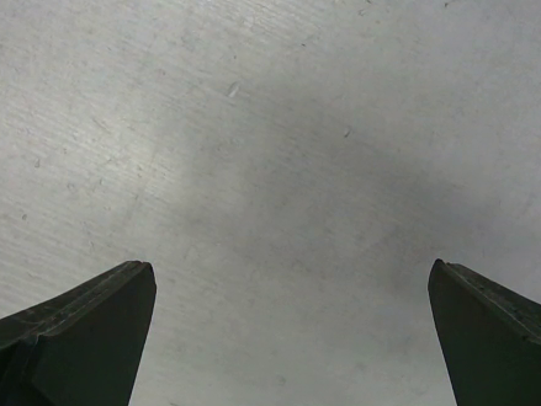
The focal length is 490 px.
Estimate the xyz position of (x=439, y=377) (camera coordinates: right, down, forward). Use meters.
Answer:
(0.089, 0.092, 0.249)

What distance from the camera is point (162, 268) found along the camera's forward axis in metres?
0.23

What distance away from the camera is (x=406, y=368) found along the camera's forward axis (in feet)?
0.81

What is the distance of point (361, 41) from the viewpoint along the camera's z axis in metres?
0.21

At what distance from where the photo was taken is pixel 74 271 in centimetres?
23.5

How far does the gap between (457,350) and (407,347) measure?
127 mm

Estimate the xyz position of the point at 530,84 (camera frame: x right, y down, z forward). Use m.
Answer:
(0.116, -0.053, 0.211)

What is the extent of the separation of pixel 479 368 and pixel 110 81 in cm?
18.0

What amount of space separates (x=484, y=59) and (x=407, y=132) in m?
0.05

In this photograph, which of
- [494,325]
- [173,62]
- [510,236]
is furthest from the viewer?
[510,236]

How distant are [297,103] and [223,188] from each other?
51 millimetres

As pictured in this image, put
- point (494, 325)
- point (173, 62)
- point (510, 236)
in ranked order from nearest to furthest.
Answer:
point (494, 325) → point (173, 62) → point (510, 236)

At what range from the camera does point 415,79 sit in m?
0.21

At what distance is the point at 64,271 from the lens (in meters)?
0.23

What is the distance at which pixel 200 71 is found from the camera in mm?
210

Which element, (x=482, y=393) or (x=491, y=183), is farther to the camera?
(x=491, y=183)

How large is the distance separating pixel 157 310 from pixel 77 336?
0.472 feet

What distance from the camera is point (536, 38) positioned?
0.675 feet

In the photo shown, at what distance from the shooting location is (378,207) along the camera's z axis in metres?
0.23

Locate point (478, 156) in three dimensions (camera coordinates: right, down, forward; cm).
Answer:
(9.6, -2.1, 21.9)

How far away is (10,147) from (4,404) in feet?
0.56

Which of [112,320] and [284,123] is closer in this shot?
[112,320]

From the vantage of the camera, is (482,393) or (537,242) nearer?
(482,393)
